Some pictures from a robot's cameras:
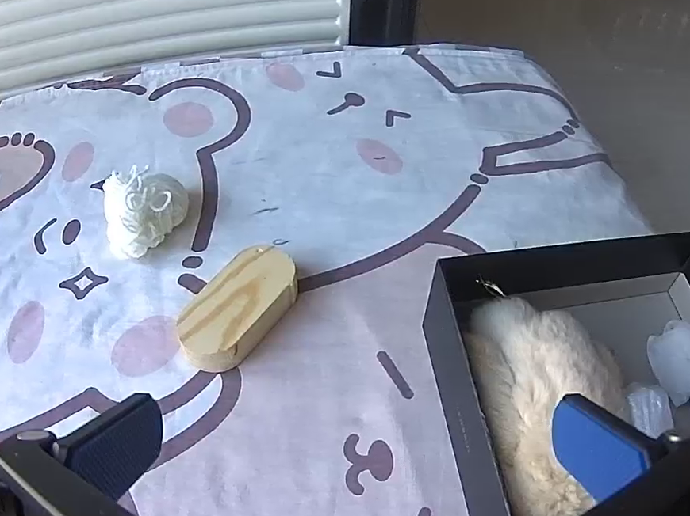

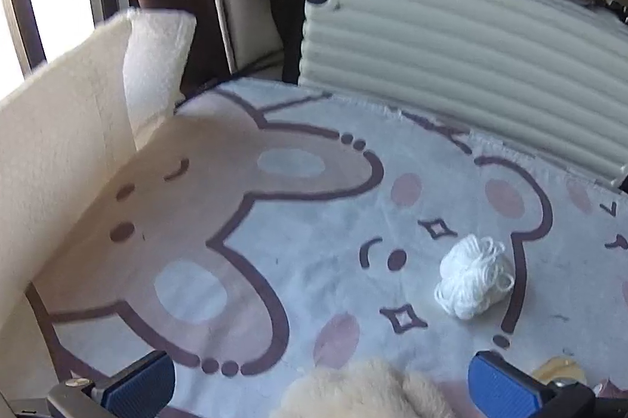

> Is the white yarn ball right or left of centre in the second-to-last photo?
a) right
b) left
b) left
